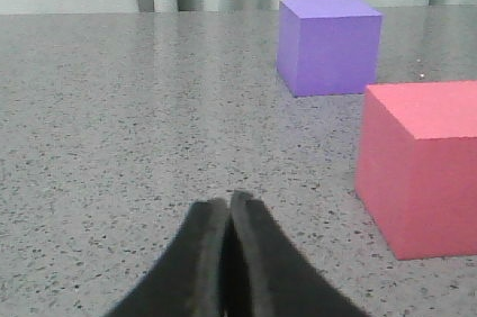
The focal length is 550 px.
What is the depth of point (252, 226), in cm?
10.4
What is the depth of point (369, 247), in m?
0.247
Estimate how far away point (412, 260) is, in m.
0.239
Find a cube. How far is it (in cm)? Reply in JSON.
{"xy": [453, 159], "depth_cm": 22.2}
